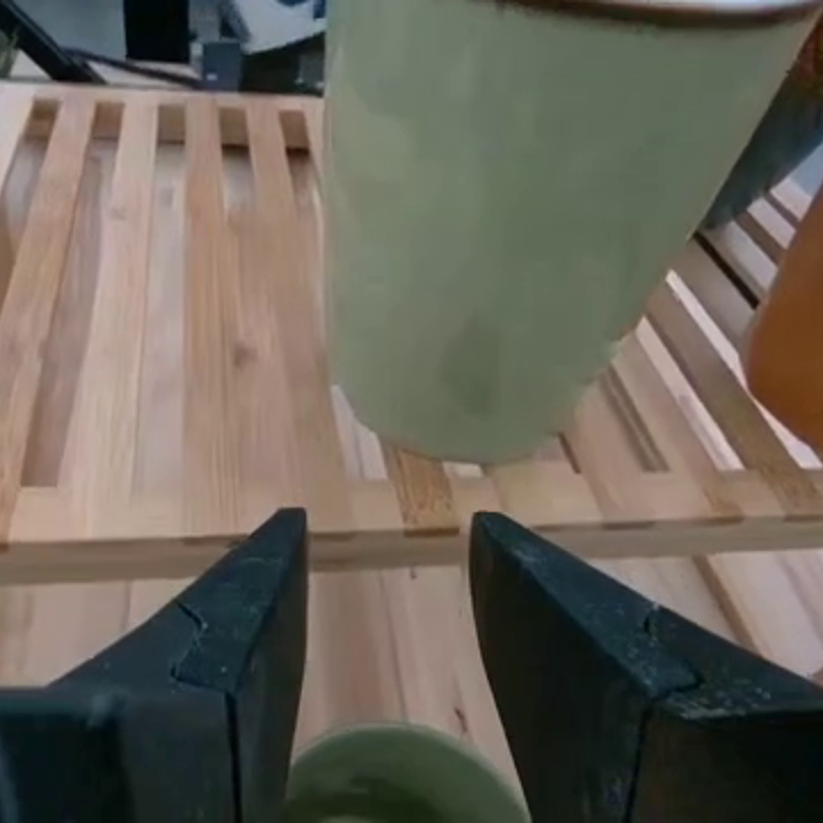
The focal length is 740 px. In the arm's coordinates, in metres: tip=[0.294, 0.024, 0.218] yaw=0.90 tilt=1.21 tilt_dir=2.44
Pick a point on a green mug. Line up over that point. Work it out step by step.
Green mug: pixel (387, 773)
Spot straight below the gripper: (347, 747)
Gap right in the picture ≈ 0.025 m
Gap up in the picture ≈ 0.038 m, ignoring height (the point only appears below the landing spot because of the viewpoint)
Picture right, in the arm's axes = (cos(yaw), sin(yaw)) = (cos(0.90), sin(0.90)) = (0.622, 0.783)
Picture up, in the arm's axes = (-sin(yaw), cos(yaw)) = (-0.783, 0.622)
Move = gap right × picture right + gap up × picture up = 0.025 × (0.622, 0.783) + 0.038 × (-0.783, 0.622) = (-0.014, 0.043) m
New position = tip + move = (0.294, 0.024) + (-0.014, 0.043) = (0.280, 0.067) m
Length of the move = √((-0.014)² + 0.043²) = 0.045 m
Lined up before moving (within 0.02 m)? 0.045 ≥ 0.02, so no
